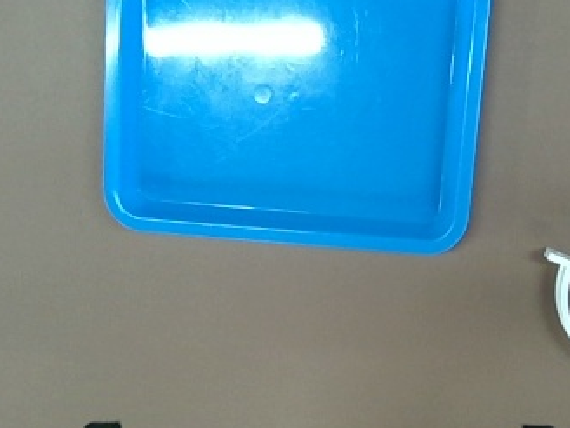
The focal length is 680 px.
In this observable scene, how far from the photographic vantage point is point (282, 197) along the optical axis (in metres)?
0.640

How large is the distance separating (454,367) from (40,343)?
16.16 inches

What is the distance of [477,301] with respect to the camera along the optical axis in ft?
2.063

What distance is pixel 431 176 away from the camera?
615mm

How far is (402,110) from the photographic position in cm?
61.0

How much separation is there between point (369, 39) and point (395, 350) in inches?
11.64

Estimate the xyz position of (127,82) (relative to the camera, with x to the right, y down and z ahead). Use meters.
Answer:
(-0.140, -0.119, 0.628)

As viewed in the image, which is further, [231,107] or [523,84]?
[231,107]

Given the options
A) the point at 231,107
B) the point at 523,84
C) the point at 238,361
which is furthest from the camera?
the point at 238,361

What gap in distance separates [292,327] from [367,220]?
0.130 m

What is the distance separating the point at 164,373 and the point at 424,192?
0.313m

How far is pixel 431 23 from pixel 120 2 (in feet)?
0.903

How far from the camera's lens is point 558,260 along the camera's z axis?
58.8cm

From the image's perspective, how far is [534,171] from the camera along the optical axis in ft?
1.973

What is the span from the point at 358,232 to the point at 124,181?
0.223 m

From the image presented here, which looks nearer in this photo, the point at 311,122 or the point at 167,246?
the point at 311,122

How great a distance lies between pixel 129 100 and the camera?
0.633 meters

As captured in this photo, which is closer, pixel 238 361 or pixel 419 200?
pixel 419 200

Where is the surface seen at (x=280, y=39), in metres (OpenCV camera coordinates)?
(-0.003, -0.159, 0.616)

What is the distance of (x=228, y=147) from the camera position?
640mm

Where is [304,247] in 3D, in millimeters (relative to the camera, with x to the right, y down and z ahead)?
(20, 32, 645)

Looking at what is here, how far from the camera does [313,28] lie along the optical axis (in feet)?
2.000

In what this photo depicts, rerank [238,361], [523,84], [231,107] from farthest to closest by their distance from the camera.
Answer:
[238,361] > [231,107] > [523,84]
